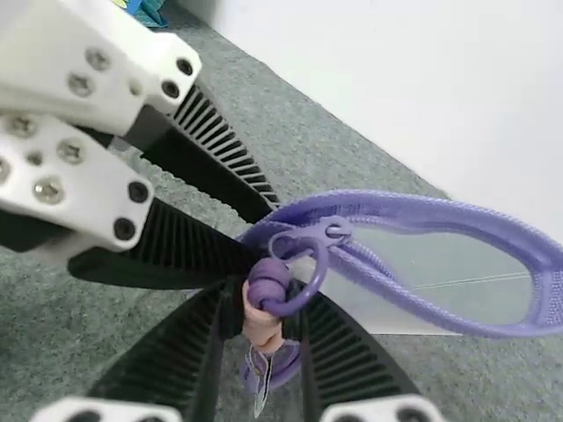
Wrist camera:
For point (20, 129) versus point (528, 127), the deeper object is point (528, 127).
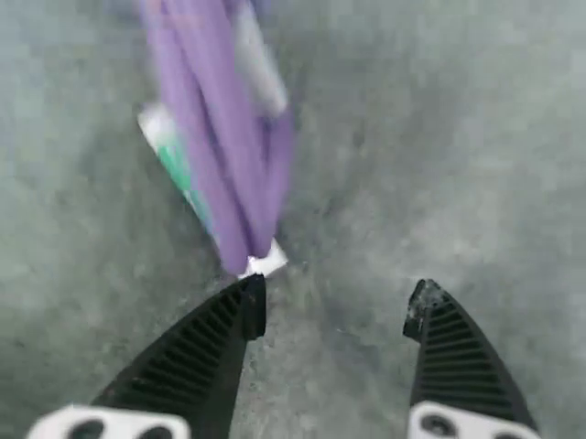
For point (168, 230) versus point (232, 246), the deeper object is point (168, 230).
